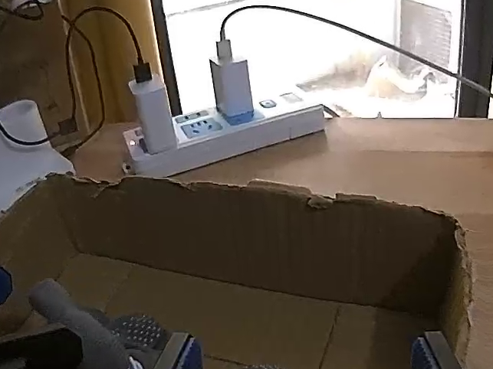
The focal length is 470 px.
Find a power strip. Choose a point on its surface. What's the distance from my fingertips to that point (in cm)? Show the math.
Where the fingertips would meet: pixel (309, 348), depth ≈ 12.9 cm
Power strip: pixel (208, 136), depth ≈ 41.2 cm
Forward = object depth - fingertip depth = 41.2 - 12.9 = 28.3 cm
Right of the fingertips ≈ -8.7 cm
Down from the fingertips ≈ -10.9 cm
Straight-line distance = √(forward² + right² + down²) = √(28.3² + (-8.7)² + (-10.9)²) = 31.5 cm
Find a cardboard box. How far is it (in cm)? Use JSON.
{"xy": [310, 285], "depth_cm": 26.9}
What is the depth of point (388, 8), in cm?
161.9
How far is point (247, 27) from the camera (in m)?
1.871
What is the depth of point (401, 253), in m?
0.240
